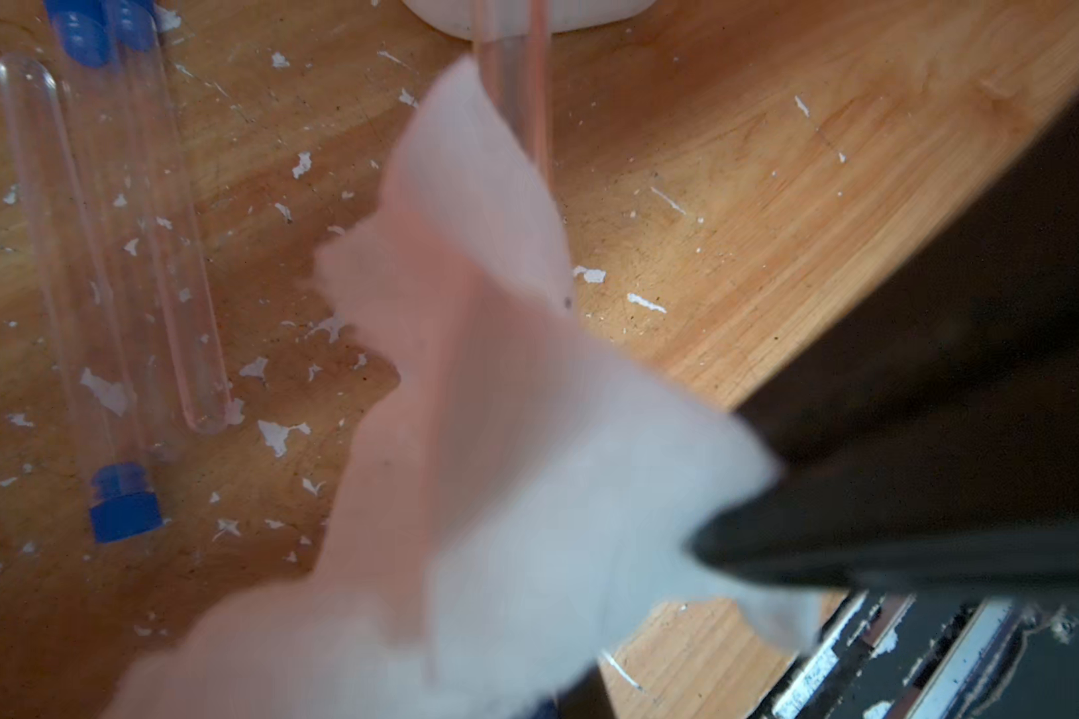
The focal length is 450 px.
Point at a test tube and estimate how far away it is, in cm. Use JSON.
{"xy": [85, 326], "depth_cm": 15.1}
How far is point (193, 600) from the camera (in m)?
0.144
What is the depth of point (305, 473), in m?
0.157
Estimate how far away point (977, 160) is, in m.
0.264
